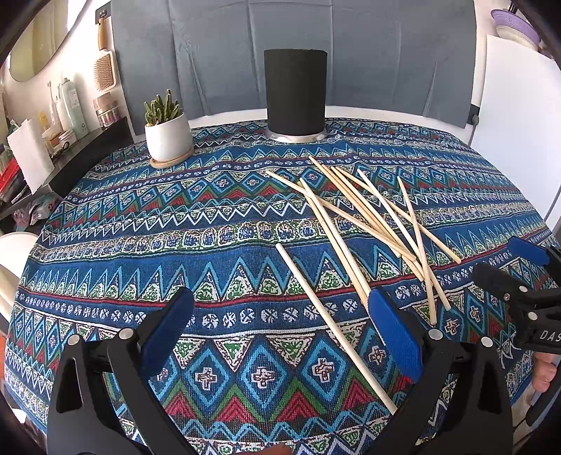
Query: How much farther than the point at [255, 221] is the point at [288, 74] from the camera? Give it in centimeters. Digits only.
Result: 6.5
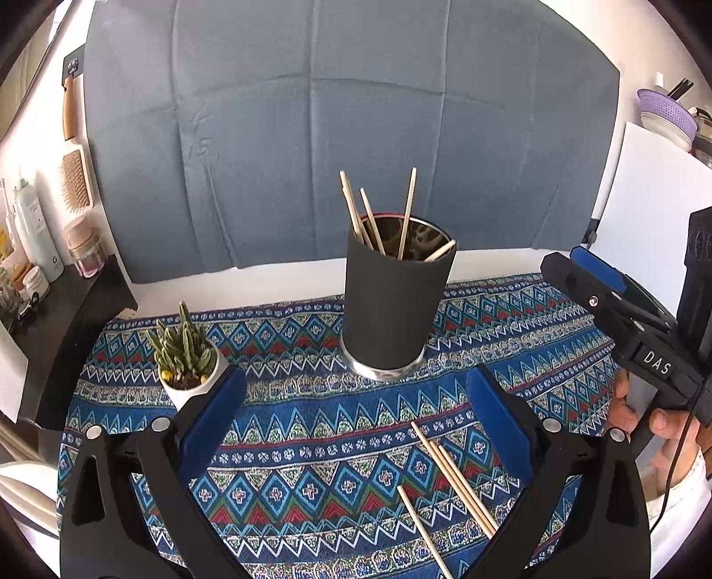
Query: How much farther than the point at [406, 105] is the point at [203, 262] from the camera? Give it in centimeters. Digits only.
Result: 9.2
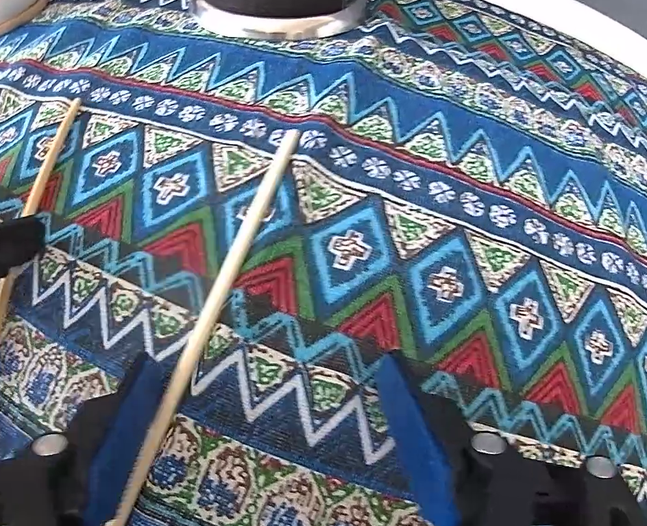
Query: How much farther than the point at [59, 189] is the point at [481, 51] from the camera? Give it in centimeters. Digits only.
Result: 8.3
